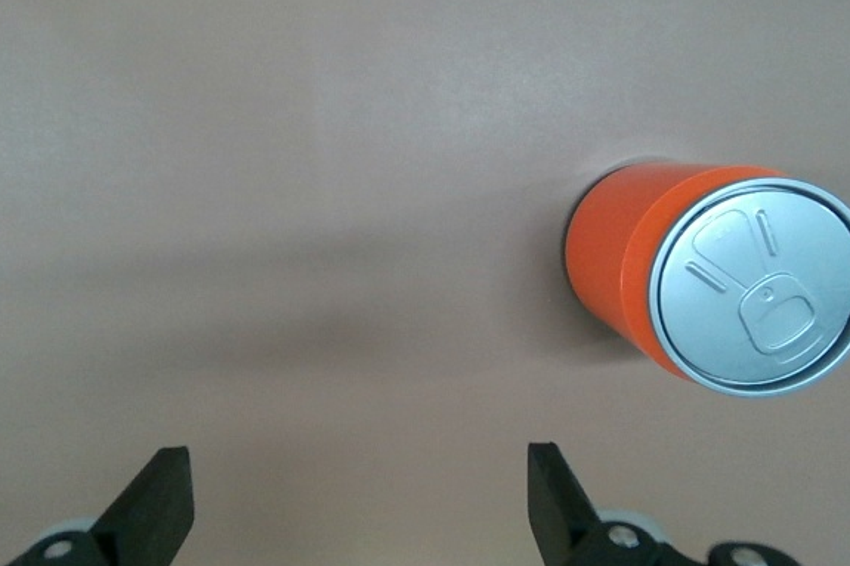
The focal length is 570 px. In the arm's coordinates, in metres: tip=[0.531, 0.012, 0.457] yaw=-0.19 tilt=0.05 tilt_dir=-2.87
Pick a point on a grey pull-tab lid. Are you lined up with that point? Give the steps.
Grey pull-tab lid: pixel (757, 300)
Going straight down, the gripper lands at: (404, 240)
Gap right in the picture: about 0.264 m
Gap up in the picture: about -0.019 m
Picture right, in the arm's axes = (cos(yaw), sin(yaw)) = (cos(-0.19), sin(-0.19)) = (0.982, -0.189)
Picture up, in the arm's axes = (-sin(yaw), cos(yaw)) = (0.189, 0.982)
Move = gap right * picture right + gap up * picture up = 0.264 * (0.982, -0.189) + (-0.019) * (0.189, 0.982) = (0.256, -0.069) m
Target = tip + move = (0.531, 0.012) + (0.256, -0.069) = (0.787, -0.057) m
Distance to move = sqrt(0.256^2 + (-0.069)^2) = 0.265 m
Lined up (within 0.02 m)? 0.265 >= 0.02, so no
